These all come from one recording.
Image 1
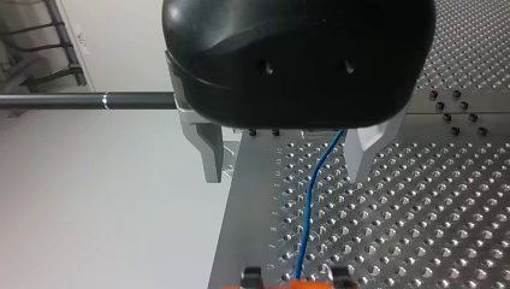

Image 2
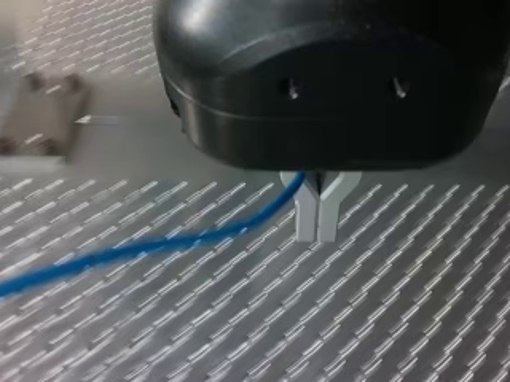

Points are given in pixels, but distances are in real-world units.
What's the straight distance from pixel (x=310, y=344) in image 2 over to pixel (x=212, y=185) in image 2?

Around 13.2 centimetres.

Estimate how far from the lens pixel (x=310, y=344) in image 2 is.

About 25.8 centimetres.

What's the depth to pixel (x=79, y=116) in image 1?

That's 189.2 centimetres.

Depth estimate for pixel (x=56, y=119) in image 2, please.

It's roughly 36.9 centimetres from the lens.

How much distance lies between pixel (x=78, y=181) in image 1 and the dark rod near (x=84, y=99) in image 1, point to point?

The distance is about 96.7 centimetres.

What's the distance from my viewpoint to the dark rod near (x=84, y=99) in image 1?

Somewhere near 62.9 centimetres.

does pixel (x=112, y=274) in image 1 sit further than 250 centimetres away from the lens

no

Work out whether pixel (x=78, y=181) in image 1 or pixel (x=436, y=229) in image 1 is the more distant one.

Pixel (x=78, y=181) in image 1 sits farther back.

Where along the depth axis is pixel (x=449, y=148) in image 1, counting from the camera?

About 41.1 centimetres.

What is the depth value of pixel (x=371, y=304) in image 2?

27.8 centimetres, roughly.

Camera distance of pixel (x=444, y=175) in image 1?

About 37.8 centimetres from the camera.

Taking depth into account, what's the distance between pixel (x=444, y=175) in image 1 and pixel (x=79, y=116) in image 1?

Around 189.4 centimetres, point to point.

